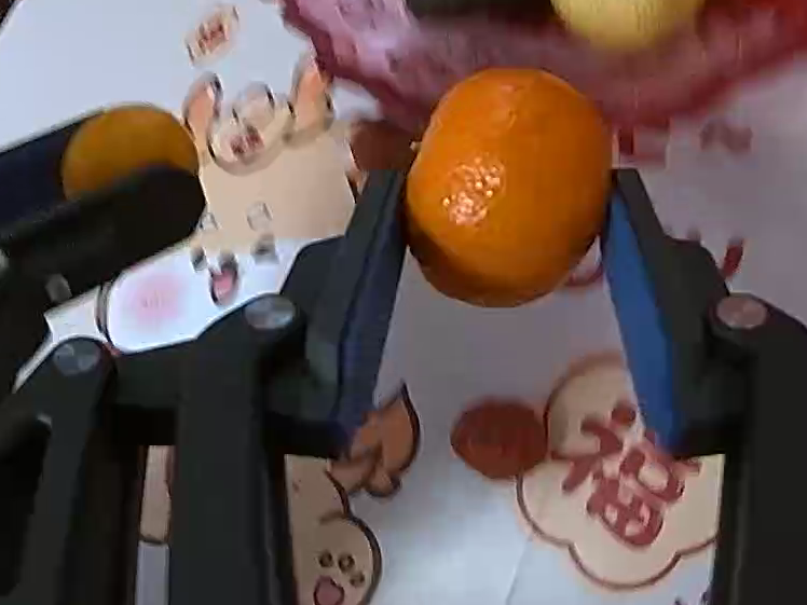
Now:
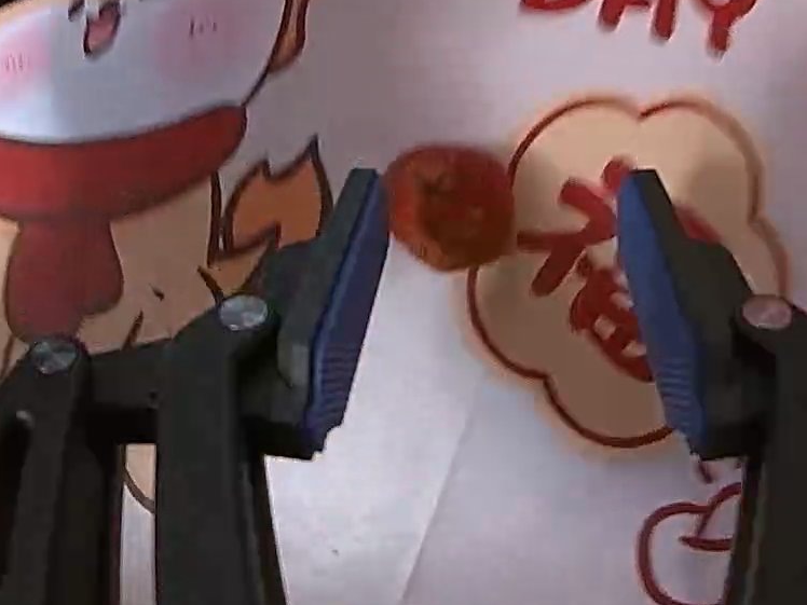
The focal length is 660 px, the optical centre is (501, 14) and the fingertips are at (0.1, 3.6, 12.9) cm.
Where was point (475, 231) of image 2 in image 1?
[519, 451]
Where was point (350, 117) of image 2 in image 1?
[427, 370]
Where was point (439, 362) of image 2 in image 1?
[497, 537]
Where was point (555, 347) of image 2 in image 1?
[577, 526]
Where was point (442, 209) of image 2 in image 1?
[495, 441]
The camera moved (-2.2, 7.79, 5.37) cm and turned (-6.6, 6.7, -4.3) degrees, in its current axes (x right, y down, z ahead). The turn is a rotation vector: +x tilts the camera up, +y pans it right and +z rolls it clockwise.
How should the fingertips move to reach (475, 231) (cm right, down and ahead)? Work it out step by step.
Match in image 1: (519, 451)
Lens distortion: too large to triangulate
Depth ≈ 14.4 cm
Right of the camera ≈ -0.6 cm
Down from the camera ≈ 4.9 cm
From the fingertips = (right, down, depth) - fingertips = (-0.6, 4.9, 14.4) - (0.1, 3.6, 12.9) = (-0.7, 1.3, 1.5) cm
If I closed now, would that point be between the fingertips? maybe
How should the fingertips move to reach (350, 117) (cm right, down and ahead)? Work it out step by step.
Match in image 1: (427, 370)
Lens distortion: too large to triangulate
Depth ≈ 18.5 cm
Right of the camera ≈ -4.4 cm
Down from the camera ≈ 3.0 cm
From the fingertips = (right, down, depth) - fingertips = (-4.4, 3.0, 18.5) - (0.1, 3.6, 12.9) = (-4.5, -0.6, 5.6) cm
If I closed now, would that point be between the fingertips? no
